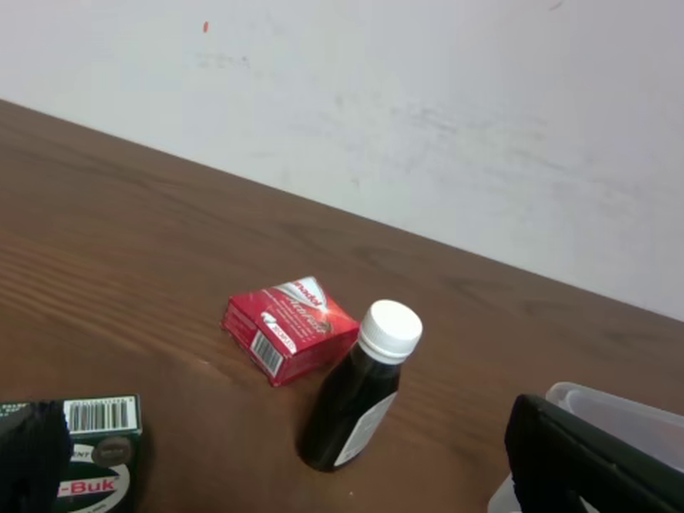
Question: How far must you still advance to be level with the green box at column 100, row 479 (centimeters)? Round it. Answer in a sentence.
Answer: Only counting the approach direction, the green box at column 100, row 479 is forward of the fingertip plane by 8 centimetres.

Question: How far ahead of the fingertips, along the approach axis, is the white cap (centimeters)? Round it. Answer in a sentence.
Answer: Counting only the direction the gripper points, the white cap is ahead of the jaw tips by 13 centimetres.

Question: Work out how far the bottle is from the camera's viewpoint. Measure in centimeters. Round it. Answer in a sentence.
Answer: The bottle appears at a camera distance of 26 centimetres.

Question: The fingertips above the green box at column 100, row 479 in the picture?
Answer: Yes.

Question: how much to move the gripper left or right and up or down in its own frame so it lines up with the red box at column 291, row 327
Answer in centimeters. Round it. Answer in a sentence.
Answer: The sideways and vertical offset from the gripper's axis to the red box at column 291, row 327 is 1 centimetre right and 12 centimetres down.

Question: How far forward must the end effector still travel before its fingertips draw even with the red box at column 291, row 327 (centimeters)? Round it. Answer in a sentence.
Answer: The along-axis distance from the fingertips to the red box at column 291, row 327 works out to 21 centimetres.

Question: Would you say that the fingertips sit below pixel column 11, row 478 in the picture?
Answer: No.

